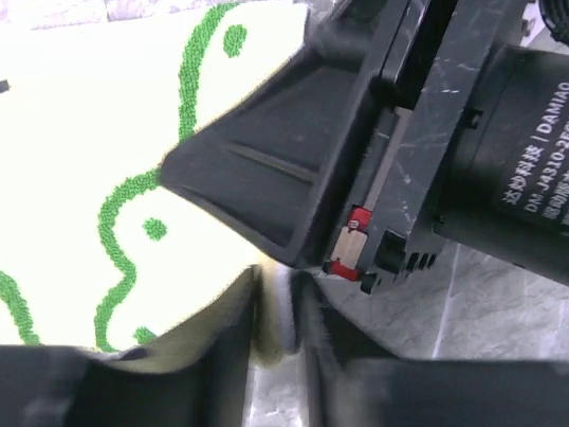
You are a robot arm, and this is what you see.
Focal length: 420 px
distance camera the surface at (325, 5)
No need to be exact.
17cm.
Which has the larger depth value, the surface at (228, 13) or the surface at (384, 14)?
The surface at (228, 13).
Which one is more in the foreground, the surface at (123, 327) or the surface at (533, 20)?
The surface at (533, 20).
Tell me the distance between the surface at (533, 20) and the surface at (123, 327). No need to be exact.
22cm.
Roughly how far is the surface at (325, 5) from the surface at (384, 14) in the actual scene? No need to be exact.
8cm.
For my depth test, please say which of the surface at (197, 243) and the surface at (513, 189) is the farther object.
The surface at (197, 243).
